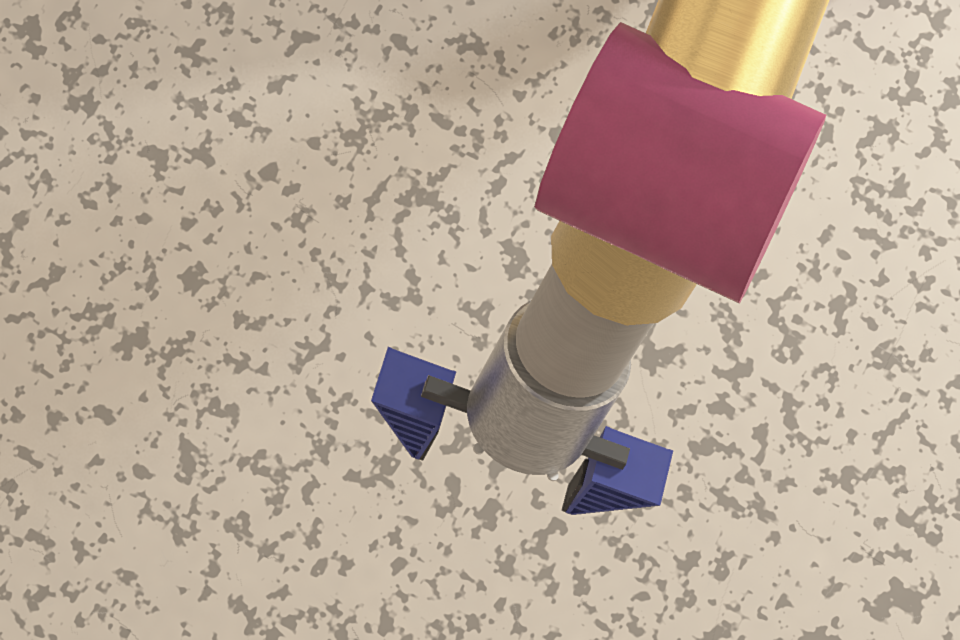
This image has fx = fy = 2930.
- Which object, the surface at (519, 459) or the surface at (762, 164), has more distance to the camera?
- The surface at (519, 459).
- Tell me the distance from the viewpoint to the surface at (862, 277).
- 1.72 m.
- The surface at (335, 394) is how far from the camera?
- 1.70 m.
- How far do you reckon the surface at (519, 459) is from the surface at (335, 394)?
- 0.47 m.
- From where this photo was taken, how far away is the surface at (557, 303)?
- 1.17 m.
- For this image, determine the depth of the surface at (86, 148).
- 1.74 m.
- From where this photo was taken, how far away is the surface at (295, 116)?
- 1.74 m.
